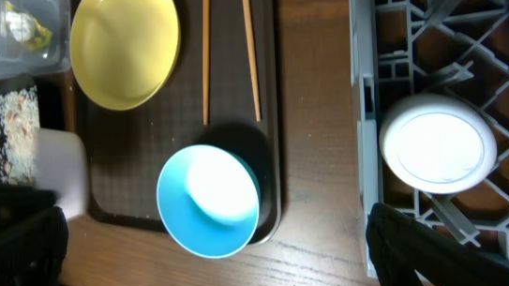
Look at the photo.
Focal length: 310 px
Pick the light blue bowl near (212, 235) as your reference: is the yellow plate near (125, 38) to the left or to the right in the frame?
Left.
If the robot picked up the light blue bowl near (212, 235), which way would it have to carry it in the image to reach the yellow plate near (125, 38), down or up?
Up.
